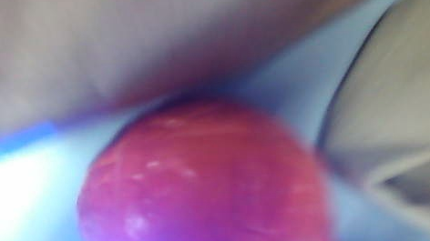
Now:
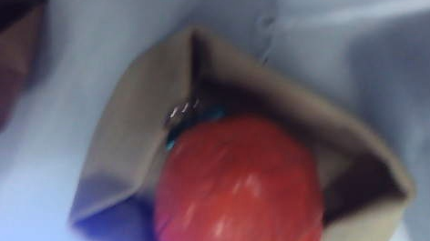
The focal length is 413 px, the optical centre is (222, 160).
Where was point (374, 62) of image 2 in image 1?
out of view
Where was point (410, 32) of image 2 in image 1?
out of view
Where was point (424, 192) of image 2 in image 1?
out of view
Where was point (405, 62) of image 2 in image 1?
out of view
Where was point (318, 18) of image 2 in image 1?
out of view
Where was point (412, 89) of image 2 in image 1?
out of view
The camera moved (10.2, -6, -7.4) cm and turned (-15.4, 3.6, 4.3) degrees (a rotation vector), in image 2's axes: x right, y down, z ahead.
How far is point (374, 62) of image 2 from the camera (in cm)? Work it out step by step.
Same point in image 1: out of view, so can't triangulate
Estimated depth ≈ 20.5 cm
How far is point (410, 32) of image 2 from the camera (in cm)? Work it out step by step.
Same point in image 1: out of view, so can't triangulate
Estimated depth ≈ 20.1 cm
